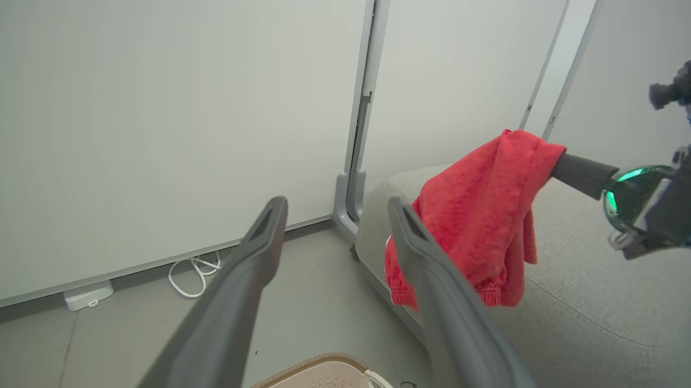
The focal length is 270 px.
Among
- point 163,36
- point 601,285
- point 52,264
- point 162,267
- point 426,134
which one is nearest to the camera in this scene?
point 601,285

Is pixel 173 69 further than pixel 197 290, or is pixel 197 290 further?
pixel 197 290

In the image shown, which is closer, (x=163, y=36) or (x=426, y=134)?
(x=163, y=36)

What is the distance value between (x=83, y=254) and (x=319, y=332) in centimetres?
56.3

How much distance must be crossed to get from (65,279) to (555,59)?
6.357 ft

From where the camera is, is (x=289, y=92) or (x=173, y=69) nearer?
(x=173, y=69)

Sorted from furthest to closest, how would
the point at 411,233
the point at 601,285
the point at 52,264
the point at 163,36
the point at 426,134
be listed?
1. the point at 426,134
2. the point at 52,264
3. the point at 163,36
4. the point at 601,285
5. the point at 411,233

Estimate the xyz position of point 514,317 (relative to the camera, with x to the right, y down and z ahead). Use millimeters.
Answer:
(242, 190, 367)

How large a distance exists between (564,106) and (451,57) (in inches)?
29.58

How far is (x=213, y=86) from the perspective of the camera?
0.568 metres

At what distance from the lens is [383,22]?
718 millimetres

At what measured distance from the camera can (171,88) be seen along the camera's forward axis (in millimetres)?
528

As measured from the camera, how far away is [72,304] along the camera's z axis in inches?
22.90

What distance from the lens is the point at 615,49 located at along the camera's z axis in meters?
1.030

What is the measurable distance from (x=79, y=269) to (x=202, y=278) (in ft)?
0.874

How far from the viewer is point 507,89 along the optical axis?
3.929 feet

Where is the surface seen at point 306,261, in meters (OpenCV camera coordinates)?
(-0.119, 0.241, 0.829)

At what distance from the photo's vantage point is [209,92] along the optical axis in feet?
1.869

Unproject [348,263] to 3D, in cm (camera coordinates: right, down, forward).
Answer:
(1.2, 25.1, 84.0)

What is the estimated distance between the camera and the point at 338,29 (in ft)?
2.190

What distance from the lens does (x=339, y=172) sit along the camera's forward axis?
0.879m

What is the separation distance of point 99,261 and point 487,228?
791 mm

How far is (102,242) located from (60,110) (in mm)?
294
